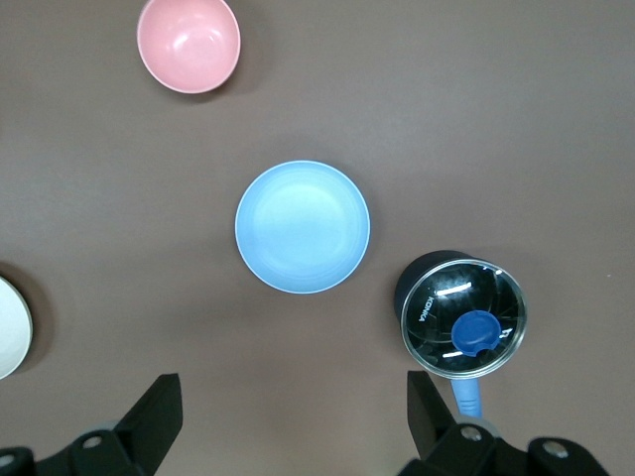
How far is point (49,311) located from point (140,318)? Measure in mm. Number only.
149

Depth estimate for point (280,169), please. Measure in mm. Number only.
557

Guess how far point (207,42) is from the lens. Measure in mm. Number only.
535

What distance separates point (31,116) from the camera? Measure in mm. Number only.
568

Camera distance of point (140,318)? Measure in mm. Number only.
613

What depth would a depth sensor at the camera report for point (49,311)? Measure in mm. Number only.
613

Depth estimate for point (330,210), please. Measure in mm. Number only.
583

From the camera, how far is point (606,331)? Measure in mm. Number only.
605

